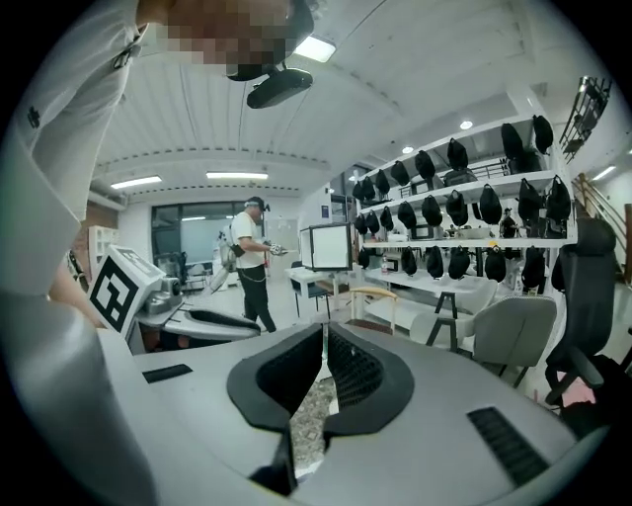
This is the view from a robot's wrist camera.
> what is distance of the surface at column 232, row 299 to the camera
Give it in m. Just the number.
2.937
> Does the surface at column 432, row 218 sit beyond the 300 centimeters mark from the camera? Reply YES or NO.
NO
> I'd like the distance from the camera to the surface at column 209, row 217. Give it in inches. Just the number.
151.0
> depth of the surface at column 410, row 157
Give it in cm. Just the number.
114.0
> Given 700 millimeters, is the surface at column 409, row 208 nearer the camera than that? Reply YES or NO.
NO
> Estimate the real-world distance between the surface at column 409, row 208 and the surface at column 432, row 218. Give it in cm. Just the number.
23.4
